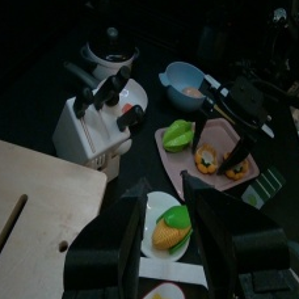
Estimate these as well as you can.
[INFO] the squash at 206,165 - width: 4.5 centimeters
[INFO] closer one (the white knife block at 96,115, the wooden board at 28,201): the wooden board
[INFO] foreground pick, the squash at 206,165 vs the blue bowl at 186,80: the squash
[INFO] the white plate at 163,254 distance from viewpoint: 30.5 centimeters
